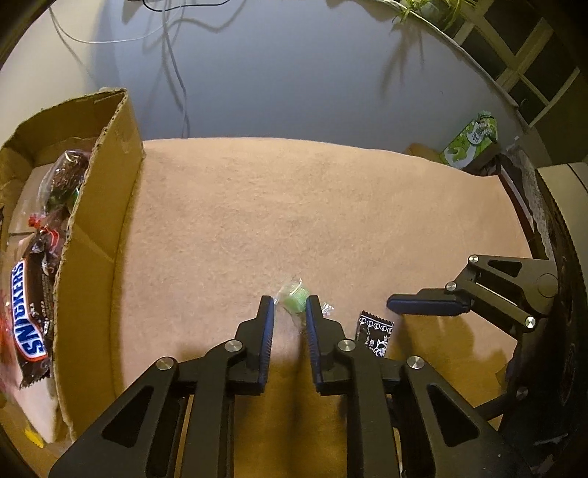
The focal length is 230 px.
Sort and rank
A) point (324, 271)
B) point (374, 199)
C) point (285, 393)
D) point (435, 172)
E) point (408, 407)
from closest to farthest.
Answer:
point (408, 407) < point (285, 393) < point (324, 271) < point (374, 199) < point (435, 172)

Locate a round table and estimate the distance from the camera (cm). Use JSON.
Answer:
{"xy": [331, 206], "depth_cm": 16.8}

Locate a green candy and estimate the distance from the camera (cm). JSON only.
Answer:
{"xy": [294, 299], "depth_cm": 13.2}

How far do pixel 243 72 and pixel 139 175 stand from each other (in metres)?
0.453

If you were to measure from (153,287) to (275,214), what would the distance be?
0.304ft

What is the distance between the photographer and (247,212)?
0.149 meters

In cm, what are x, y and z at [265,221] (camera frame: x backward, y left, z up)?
(-15.0, 1.6, 1.6)

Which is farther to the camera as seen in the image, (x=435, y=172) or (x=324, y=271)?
(x=435, y=172)

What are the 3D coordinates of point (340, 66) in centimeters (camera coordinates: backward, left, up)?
(-42.3, -12.4, 44.3)

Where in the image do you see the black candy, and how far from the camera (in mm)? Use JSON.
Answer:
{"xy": [375, 333], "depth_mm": 136}

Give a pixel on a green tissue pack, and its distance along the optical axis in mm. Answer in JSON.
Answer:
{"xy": [470, 142], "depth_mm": 574}

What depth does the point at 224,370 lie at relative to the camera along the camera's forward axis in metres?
0.066

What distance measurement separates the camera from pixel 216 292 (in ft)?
0.409

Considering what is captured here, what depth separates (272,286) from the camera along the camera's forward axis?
13.4 cm

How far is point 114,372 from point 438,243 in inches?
10.96

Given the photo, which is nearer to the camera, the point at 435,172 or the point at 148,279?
the point at 148,279

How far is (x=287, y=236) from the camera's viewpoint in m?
0.149

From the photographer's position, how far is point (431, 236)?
7.37 inches

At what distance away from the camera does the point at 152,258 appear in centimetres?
12.2

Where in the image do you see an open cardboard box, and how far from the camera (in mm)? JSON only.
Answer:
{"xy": [96, 235], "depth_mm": 84}

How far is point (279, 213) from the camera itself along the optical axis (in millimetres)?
155
